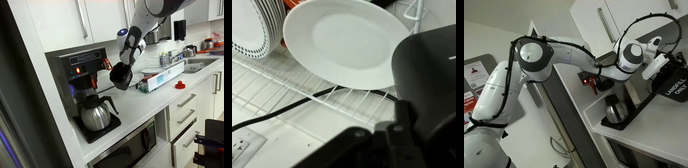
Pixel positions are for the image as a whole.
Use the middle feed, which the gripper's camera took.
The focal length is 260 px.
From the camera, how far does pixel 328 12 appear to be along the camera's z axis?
389 mm

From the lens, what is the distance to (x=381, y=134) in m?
0.129

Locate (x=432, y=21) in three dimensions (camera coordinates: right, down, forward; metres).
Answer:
(0.129, -0.092, 0.378)

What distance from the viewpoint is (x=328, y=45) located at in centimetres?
45.7

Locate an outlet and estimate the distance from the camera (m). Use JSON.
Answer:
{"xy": [239, 149], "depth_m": 0.519}

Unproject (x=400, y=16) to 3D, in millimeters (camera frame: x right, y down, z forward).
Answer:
(85, -102, 393)

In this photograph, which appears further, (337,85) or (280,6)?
(337,85)

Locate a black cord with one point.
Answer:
[271,115]

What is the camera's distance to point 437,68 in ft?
0.464

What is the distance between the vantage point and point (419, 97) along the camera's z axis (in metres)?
0.138

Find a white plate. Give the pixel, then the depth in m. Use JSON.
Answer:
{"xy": [350, 41], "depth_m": 0.436}

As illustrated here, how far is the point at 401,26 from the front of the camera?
36.6 cm

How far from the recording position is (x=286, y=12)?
1.583ft

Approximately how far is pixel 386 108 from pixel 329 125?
0.123m

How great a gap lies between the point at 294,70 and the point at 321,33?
20.1 centimetres

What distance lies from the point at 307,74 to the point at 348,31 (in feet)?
0.697

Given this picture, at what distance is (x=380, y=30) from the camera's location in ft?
1.301

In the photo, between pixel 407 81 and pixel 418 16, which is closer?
pixel 407 81

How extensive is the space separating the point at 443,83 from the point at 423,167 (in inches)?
2.12
